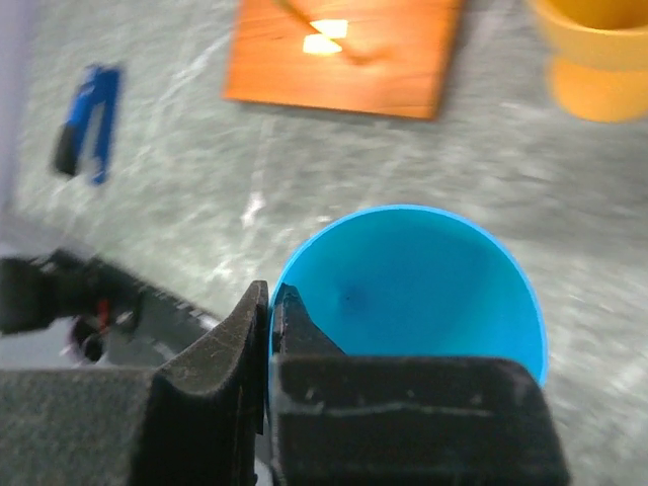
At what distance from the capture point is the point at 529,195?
12.45 inches

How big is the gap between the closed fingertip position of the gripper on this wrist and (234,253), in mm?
312

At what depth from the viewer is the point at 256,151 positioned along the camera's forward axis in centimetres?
43.4

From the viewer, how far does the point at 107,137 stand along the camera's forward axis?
54.8cm

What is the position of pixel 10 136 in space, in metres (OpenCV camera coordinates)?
(-0.513, -0.175, 0.678)

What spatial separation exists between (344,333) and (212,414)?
0.148 m

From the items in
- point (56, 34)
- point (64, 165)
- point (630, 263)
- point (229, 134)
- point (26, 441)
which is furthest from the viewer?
point (56, 34)

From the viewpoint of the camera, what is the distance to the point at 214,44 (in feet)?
1.507

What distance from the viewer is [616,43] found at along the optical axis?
16.1 cm

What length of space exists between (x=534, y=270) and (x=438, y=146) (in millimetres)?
114

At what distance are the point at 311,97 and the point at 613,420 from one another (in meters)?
0.322

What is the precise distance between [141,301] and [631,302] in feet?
1.571

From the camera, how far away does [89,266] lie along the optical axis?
1.849 feet

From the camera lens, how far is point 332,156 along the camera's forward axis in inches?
15.44

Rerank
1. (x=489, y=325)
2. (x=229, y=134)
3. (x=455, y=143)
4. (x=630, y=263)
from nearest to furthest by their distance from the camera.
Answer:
(x=489, y=325) < (x=630, y=263) < (x=455, y=143) < (x=229, y=134)

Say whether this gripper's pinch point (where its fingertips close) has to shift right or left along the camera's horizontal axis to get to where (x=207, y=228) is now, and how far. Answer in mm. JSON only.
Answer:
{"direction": "left", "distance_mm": 111}

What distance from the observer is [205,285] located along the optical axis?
473 mm

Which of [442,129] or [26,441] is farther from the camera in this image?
[442,129]

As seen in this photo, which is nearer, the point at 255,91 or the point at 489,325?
the point at 489,325

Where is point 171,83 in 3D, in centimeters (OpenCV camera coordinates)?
(-17.6, -18.4, 49.3)

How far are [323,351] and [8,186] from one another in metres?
0.812

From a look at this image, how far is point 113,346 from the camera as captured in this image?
550 mm

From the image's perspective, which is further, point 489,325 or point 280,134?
point 280,134

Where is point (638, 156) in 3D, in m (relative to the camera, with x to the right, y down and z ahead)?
(0.196, -0.054, 0.286)

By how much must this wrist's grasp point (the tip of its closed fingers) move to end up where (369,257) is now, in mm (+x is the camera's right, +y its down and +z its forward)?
(33, -12, 20)

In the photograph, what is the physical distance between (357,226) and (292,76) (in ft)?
0.923

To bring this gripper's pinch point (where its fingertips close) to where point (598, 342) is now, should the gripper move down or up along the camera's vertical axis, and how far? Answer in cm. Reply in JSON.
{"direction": "down", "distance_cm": 4.7}
